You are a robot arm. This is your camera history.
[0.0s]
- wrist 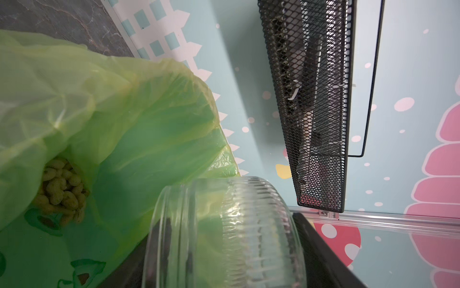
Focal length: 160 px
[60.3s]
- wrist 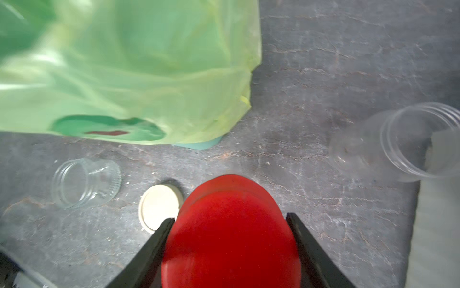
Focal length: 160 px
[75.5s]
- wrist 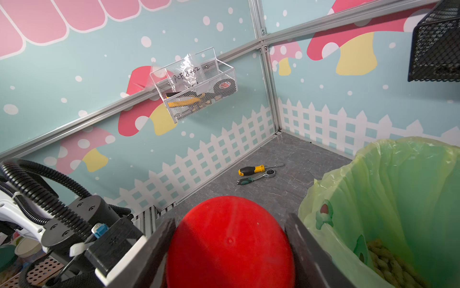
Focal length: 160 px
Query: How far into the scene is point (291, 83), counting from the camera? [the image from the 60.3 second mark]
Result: 30.0 centimeters
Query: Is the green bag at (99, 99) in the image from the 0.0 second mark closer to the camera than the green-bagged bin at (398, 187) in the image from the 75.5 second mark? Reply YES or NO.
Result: YES
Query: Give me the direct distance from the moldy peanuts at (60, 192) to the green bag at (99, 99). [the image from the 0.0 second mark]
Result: 18.9 centimeters
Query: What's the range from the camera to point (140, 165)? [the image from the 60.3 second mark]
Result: 32.8 centimeters
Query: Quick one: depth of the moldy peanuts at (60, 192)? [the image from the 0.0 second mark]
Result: 19.0 centimeters
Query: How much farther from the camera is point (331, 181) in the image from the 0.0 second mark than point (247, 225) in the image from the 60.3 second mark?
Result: 21.9 centimeters
